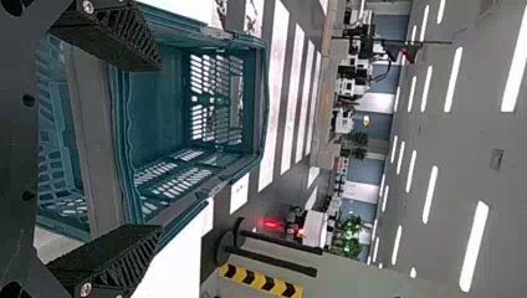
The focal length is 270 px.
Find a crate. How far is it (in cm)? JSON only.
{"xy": [190, 108], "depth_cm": 49.1}
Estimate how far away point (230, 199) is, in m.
2.580
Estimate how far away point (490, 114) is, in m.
3.604
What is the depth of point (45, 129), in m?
0.210
